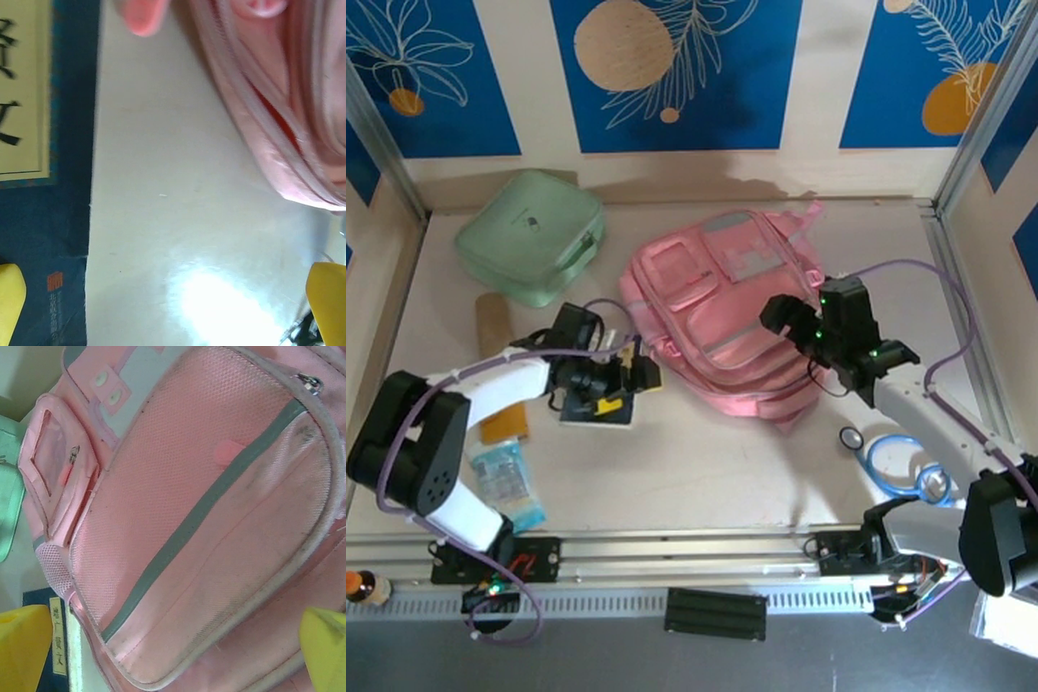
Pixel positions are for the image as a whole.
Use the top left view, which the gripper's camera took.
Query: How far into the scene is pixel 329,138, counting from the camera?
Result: The distance from the camera to pixel 329,138 is 15.8 cm.
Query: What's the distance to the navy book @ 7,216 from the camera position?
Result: Along the camera's viewing axis, the navy book @ 7,216 is 9.2 cm out.
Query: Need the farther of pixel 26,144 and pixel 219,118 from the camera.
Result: For pixel 26,144 versus pixel 219,118, the deeper object is pixel 219,118.
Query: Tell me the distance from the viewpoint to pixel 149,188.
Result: Seen from the camera, pixel 149,188 lies at a depth of 13.3 cm.
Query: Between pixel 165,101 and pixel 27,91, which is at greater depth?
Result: Depth comparison of pixel 165,101 and pixel 27,91: the farther is pixel 165,101.
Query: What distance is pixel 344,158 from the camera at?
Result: In this image, the depth of pixel 344,158 is roughly 18.1 cm.
